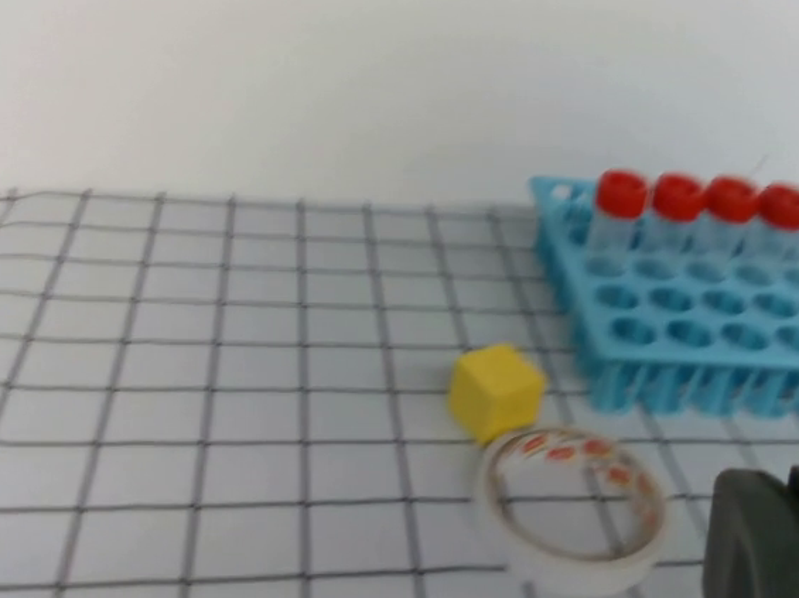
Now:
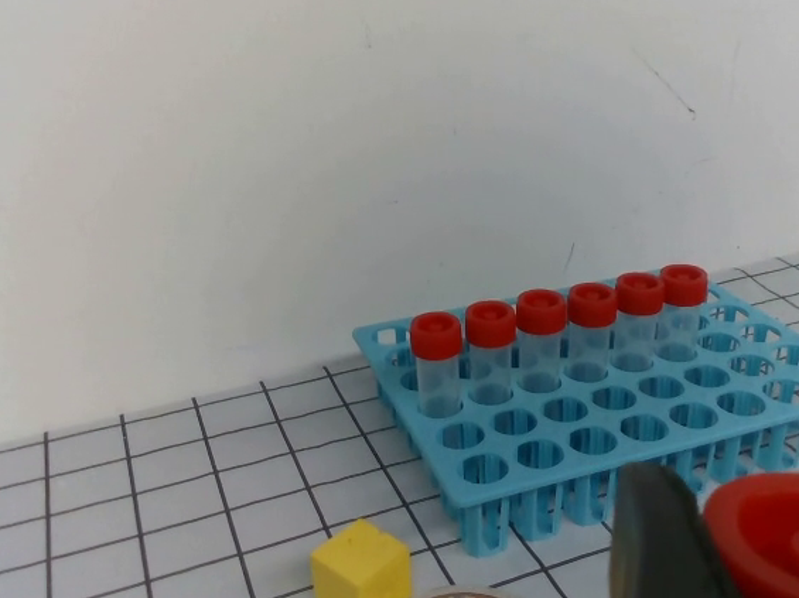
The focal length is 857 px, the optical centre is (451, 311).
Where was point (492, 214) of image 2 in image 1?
[696, 99]
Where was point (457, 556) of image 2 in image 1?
[581, 406]
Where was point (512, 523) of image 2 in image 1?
[642, 393]
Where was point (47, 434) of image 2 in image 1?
[229, 199]
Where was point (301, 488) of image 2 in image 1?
[448, 309]
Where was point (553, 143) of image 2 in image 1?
[783, 40]
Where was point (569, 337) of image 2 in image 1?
[746, 237]
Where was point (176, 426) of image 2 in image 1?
[343, 224]
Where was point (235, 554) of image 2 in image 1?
[378, 346]
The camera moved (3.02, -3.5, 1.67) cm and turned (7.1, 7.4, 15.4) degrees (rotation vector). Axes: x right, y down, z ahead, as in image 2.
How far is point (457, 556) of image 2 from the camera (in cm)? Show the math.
Same point in image 1: (581, 406)
Lens distortion: small
With the camera's turn undone = (581, 406) rotated by (-7.1, -7.4, -15.4) degrees = (507, 489)
Shift in y = 489 - 556 = -67 px
Pixels from centre = 489 - 311 = 178 px
Depth = (focal length * move down - pixels from centre * move ahead) / shift = (857 * (-3.5) - 178 * 1.67) / (-67) = (-2999.5 - 297.26) / (-67) = -3296.76 / (-67) = 49.2 cm
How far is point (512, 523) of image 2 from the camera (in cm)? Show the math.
Same point in image 1: (642, 393)
Lens distortion: small
With the camera's turn undone = (642, 393) rotated by (-7.1, -7.4, -15.4) degrees = (561, 459)
Shift in y = 459 - 523 = -64 px
Pixels from centre = 459 - 311 = 148 px
Depth = (focal length * move down - pixels from centre * move ahead) / shift = (857 * (-3.5) - 148 * 1.67) / (-64) = (-2999.5 - 247.16) / (-64) = -3246.66 / (-64) = 50.7 cm
